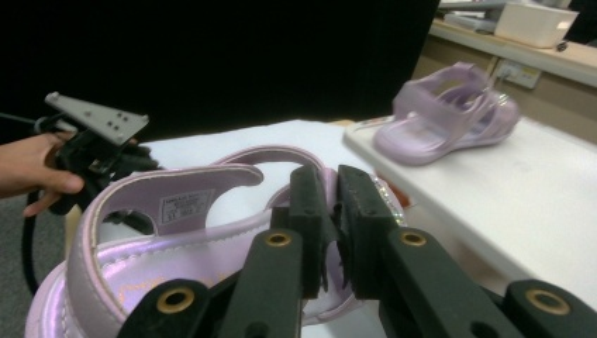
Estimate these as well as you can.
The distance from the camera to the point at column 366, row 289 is 8 centimetres.
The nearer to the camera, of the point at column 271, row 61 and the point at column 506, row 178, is the point at column 506, row 178.
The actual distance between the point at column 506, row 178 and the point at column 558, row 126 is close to 148 centimetres.
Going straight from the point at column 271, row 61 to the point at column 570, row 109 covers 130 centimetres.
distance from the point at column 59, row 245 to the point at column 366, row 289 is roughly 138 centimetres
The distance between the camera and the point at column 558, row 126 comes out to 135 centimetres.
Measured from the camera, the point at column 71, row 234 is 39 centimetres away.
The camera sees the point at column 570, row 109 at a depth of 129 centimetres.
